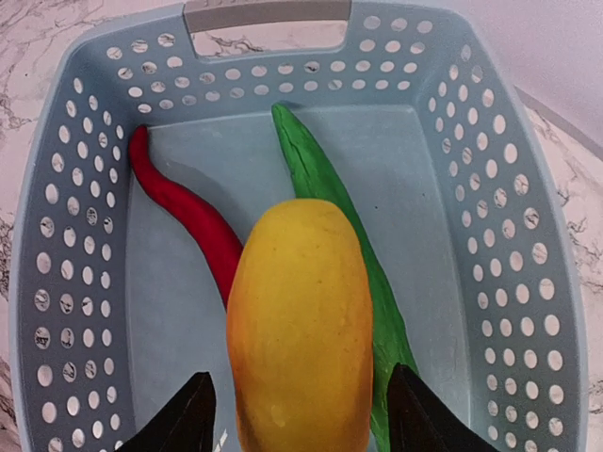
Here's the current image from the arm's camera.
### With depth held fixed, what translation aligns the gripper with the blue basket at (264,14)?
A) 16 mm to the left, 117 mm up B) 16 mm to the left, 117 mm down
A

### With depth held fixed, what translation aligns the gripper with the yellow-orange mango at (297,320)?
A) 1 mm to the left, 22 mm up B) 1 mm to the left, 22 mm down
A

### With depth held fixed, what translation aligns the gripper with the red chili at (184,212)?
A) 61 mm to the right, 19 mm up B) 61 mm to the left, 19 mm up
B

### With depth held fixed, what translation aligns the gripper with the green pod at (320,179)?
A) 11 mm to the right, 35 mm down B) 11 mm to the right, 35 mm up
B

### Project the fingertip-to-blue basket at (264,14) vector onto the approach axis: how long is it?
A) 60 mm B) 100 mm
B

